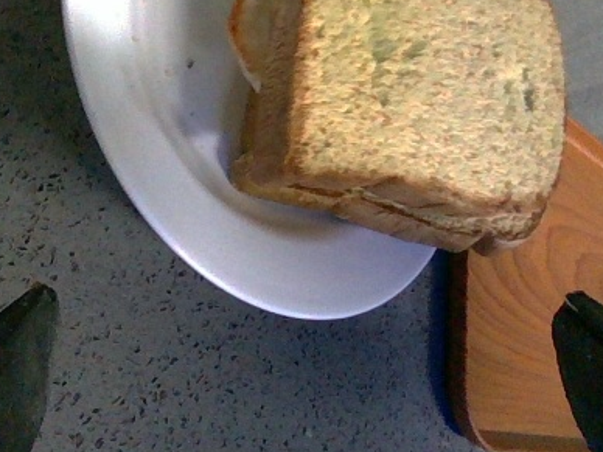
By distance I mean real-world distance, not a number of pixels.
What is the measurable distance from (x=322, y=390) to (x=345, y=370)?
0.016 m

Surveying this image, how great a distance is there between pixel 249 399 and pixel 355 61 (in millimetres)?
122

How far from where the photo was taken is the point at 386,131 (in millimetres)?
197

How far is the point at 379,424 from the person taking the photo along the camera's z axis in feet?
0.897

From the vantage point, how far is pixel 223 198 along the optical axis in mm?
213

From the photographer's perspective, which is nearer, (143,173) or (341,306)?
(143,173)

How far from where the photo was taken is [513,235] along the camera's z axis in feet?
0.853

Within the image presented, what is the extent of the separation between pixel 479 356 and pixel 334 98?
0.661 feet

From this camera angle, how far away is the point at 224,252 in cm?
19.2

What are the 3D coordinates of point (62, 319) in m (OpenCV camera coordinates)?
(-0.069, 0.027, 0.176)

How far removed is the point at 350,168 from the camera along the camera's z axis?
188mm

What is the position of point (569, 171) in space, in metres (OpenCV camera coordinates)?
(0.193, -0.040, 0.462)

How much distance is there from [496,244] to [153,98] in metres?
0.151

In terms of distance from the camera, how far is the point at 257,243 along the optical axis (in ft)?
0.686

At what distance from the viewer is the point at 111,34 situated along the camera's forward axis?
17.0cm

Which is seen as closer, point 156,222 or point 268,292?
point 156,222

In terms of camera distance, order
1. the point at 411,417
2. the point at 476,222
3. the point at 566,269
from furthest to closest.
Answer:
the point at 566,269
the point at 411,417
the point at 476,222

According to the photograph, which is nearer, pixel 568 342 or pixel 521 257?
pixel 568 342

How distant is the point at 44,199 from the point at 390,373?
0.173 m

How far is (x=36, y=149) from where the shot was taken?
17.4 cm

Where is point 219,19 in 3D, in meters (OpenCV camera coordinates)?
(-0.031, -0.078, 0.229)

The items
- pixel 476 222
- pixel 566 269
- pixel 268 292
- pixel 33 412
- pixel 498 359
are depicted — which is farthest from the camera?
pixel 566 269

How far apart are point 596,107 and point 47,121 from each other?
0.469m
